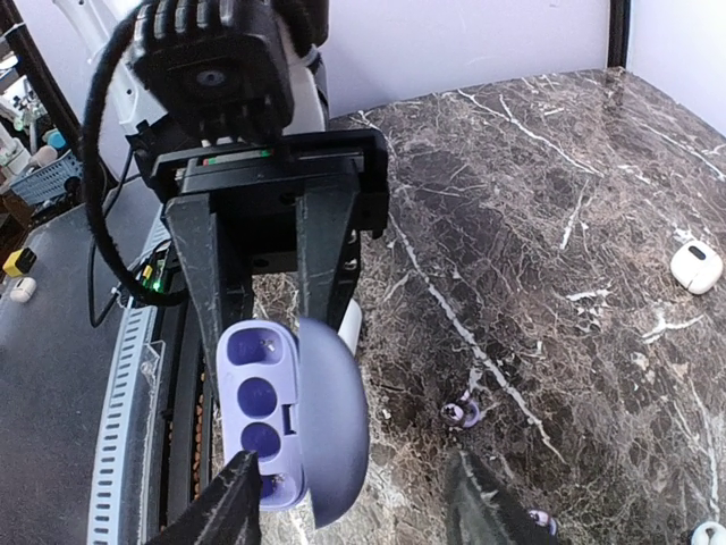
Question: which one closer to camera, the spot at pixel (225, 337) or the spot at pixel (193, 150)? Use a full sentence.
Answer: Of the spot at pixel (225, 337) and the spot at pixel (193, 150), nearest the camera position is the spot at pixel (225, 337).

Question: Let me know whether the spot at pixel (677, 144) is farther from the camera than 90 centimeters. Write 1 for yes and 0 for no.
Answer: 0

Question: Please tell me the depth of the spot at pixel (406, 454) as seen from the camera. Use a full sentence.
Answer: The spot at pixel (406, 454) has a depth from the camera of 23.5 centimeters.

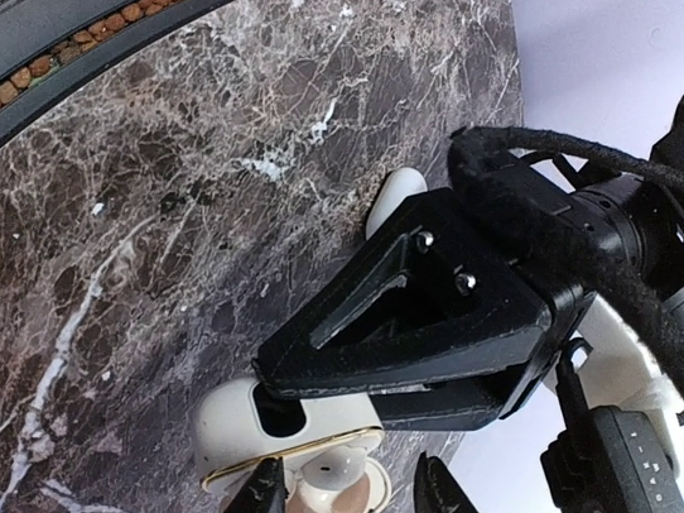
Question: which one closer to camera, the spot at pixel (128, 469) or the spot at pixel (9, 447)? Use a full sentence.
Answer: Of the spot at pixel (128, 469) and the spot at pixel (9, 447), nearest the camera position is the spot at pixel (9, 447).

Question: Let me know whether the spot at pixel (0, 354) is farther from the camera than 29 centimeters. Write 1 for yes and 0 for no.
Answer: 0

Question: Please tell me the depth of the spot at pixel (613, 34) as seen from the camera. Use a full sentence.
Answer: The spot at pixel (613, 34) has a depth from the camera of 42.7 centimeters.

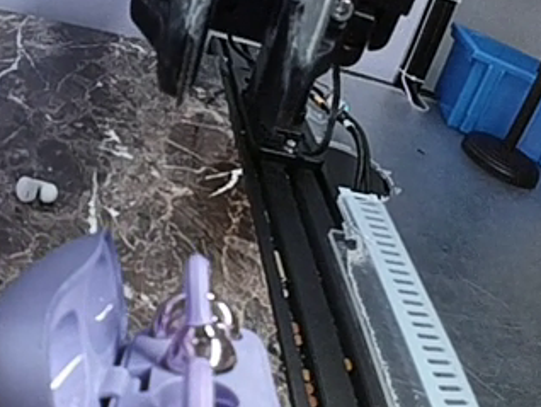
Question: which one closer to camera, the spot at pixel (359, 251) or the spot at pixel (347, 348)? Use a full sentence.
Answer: Of the spot at pixel (359, 251) and the spot at pixel (347, 348), nearest the camera position is the spot at pixel (347, 348).

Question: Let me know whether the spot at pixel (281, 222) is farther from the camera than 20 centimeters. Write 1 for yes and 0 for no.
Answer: 1

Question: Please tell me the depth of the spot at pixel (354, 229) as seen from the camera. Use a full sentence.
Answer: The spot at pixel (354, 229) has a depth from the camera of 45.3 centimeters.

